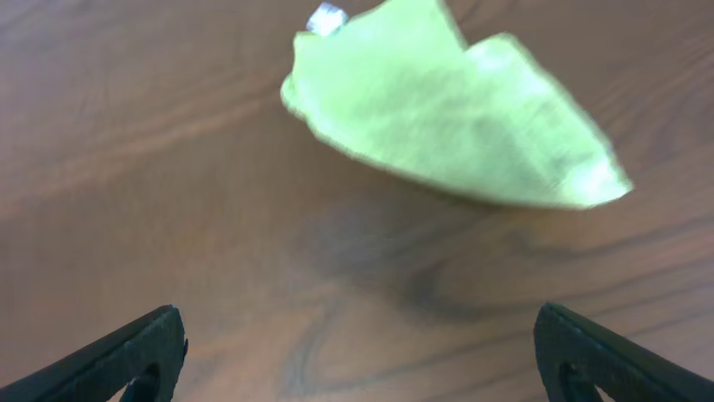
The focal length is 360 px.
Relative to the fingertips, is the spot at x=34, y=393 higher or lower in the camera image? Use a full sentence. The spot at x=34, y=393 is lower in the camera image.
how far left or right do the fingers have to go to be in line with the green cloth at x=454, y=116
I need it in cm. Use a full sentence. Taken left-right from the claw, the green cloth at x=454, y=116 is located 7 cm to the right.
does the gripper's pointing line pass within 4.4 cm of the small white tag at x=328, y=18 no
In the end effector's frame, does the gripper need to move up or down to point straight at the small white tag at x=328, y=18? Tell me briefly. Shift up.
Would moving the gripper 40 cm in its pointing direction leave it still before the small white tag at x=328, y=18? no
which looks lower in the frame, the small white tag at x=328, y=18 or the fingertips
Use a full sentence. The fingertips are lower in the frame.
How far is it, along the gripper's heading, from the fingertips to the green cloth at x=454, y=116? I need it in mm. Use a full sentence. Along the gripper's pointing direction, the green cloth at x=454, y=116 lies ahead of the fingertips by 198 mm.
